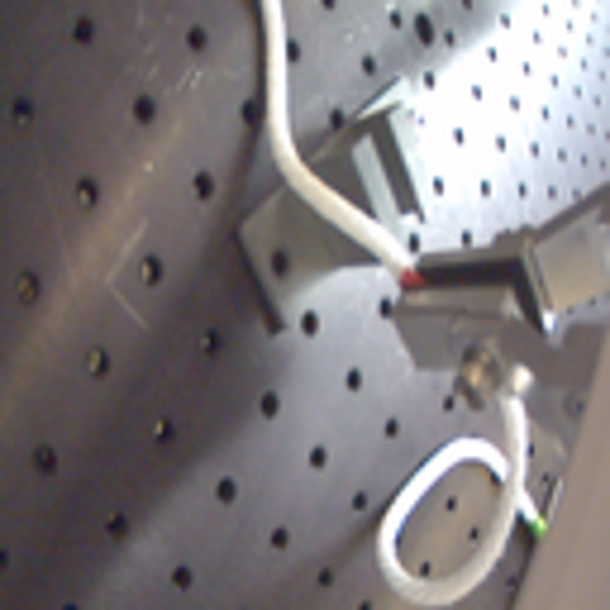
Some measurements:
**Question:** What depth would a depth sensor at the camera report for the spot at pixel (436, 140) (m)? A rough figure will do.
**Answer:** The z-distance from the camera to the spot at pixel (436, 140) is 0.20m.

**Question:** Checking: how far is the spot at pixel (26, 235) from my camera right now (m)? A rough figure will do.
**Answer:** The camera is separated from the spot at pixel (26, 235) by 0.11m.

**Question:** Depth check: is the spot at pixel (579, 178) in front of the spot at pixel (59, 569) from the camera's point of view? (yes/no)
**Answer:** No

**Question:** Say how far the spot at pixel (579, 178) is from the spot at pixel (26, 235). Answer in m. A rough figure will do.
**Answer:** In the real scene, the spot at pixel (579, 178) and the spot at pixel (26, 235) are separated by 0.30m, point to point.

